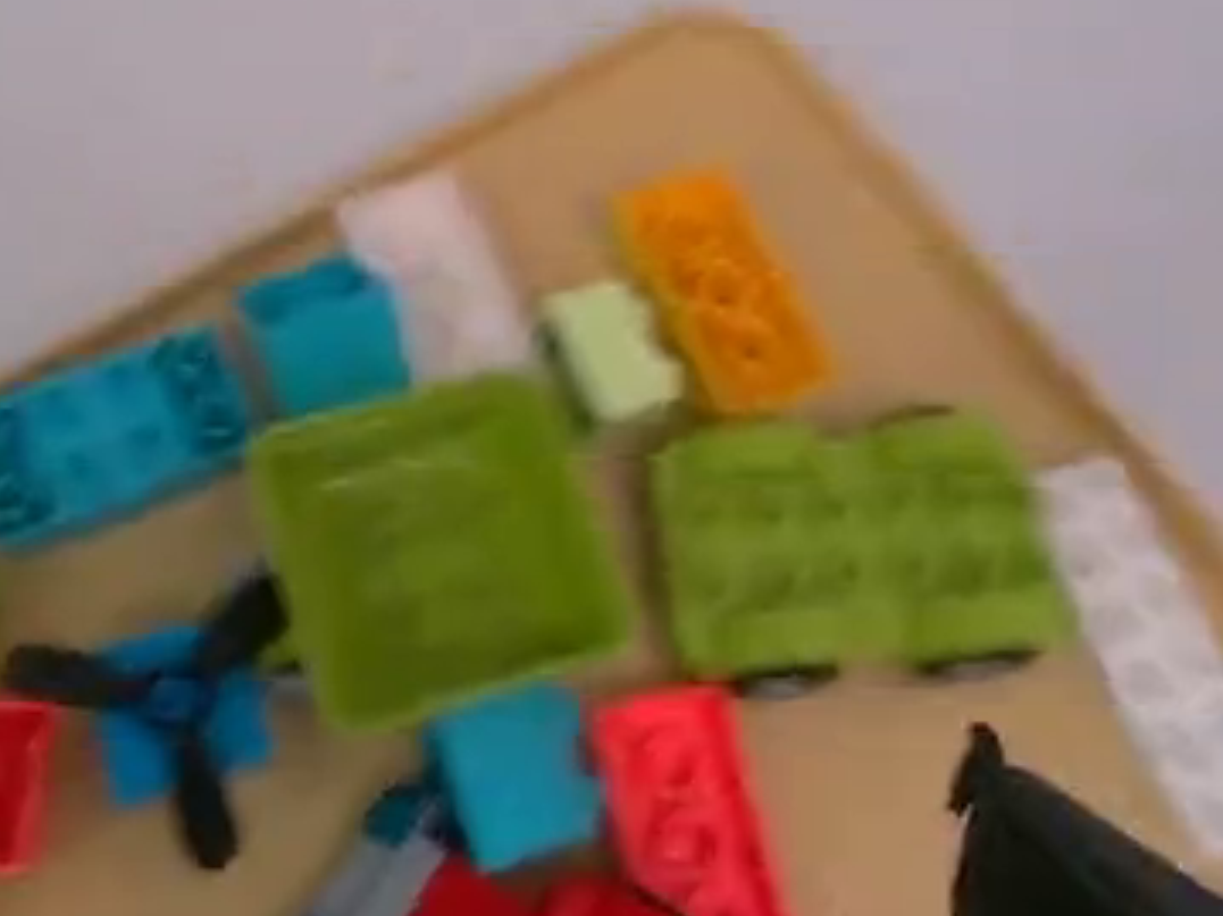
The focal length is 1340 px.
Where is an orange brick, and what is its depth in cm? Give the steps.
Location: (730, 304)
Endpoints: (664, 181), (782, 403)
Size in the image = √((782 - 664)² + (403 - 181)²) = 251 px
Real size ≈ 6.5 cm
Depth = focal length × real size / size in the image = 1340 × 6.5 / 251 = 34.7 cm
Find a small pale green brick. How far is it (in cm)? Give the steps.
Location: (601, 321)
Endpoints: (585, 287), (644, 413)
Size in the image = √((644 - 585)² + (413 - 287)²) = 139 px
Real size ≈ 3.3 cm
Depth = focal length × real size / size in the image = 1340 × 3.3 / 139 = 31.8 cm
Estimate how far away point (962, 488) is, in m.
0.31
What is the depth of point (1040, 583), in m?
0.31
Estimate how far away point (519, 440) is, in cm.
28.8
